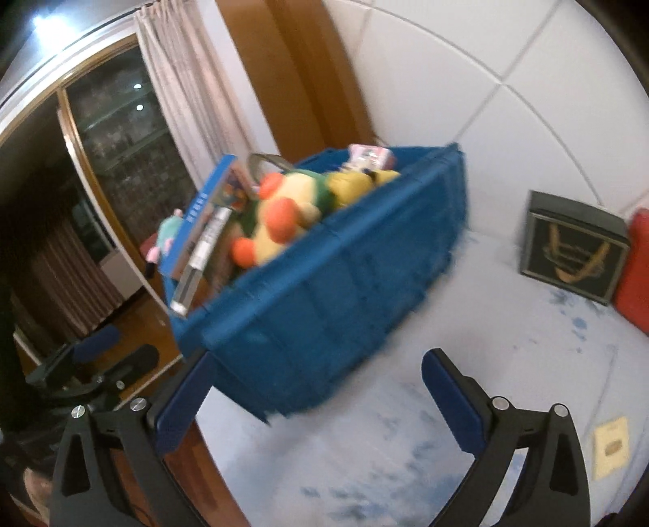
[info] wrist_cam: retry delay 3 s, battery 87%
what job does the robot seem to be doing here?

it looks like it's sorting or tidying items on a table.

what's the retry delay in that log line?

3 s

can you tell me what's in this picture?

a tilted, blurry view of a blue crate full of soft toys and boxes on a pale marbled surface, with a dark box and something red off to the right and black grippers in front.

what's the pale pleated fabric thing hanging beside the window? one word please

curtain

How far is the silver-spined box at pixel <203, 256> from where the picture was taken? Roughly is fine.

25 centimeters

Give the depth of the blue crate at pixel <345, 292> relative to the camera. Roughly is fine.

29 centimeters

